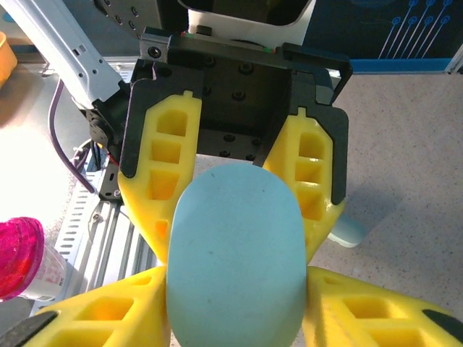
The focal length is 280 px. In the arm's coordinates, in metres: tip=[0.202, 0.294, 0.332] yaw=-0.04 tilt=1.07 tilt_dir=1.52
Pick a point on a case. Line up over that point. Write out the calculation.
Case: pixel (235, 261)
Where the gripper would land: (236, 281)
Gap right in the image ≈ -0.001 m
Gap up in the image ≈ 0.000 m
Image right, in the arm's axes = (cos(yaw), sin(yaw)) = (cos(-0.04), sin(-0.04)) = (0.999, -0.040)
Image up, in the arm's axes = (-sin(yaw), cos(yaw)) = (0.040, 0.999)
Move = gap right × image right + gap up × image up = -0.001 × (0.999, -0.040) + 0.000 × (0.040, 0.999) = (-0.001, 0.000) m
Target = tip + move = (0.202, 0.294) + (-0.001, 0.000) = (0.201, 0.294) m
Length of the move = √((-0.001)² + 0.000²) = 0.001 m
Lined up to begin with (within 0.02 m)? 0.001 < 0.02, so yes
